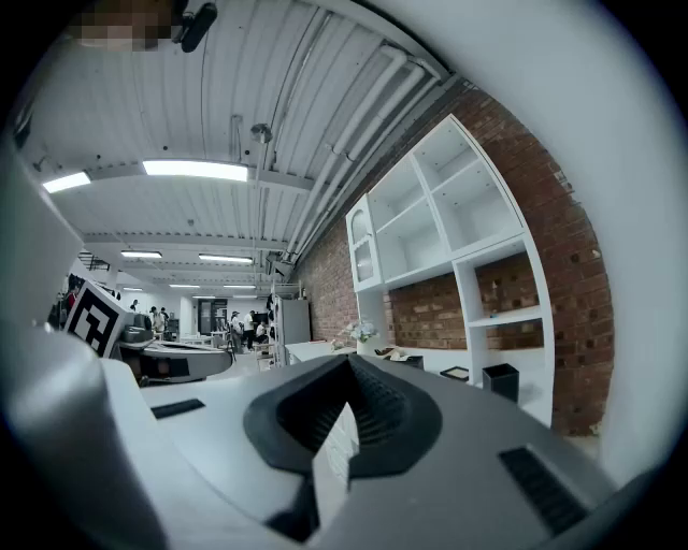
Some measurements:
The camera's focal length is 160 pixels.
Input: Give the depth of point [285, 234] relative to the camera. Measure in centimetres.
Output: 313.9 cm
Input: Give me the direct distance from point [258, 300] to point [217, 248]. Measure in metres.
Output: 1.934 m
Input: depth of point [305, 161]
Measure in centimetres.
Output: 165.0 cm
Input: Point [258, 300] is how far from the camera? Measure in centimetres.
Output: 433.2 cm
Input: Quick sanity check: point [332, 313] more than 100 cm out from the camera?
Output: yes
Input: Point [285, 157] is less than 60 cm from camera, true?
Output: no
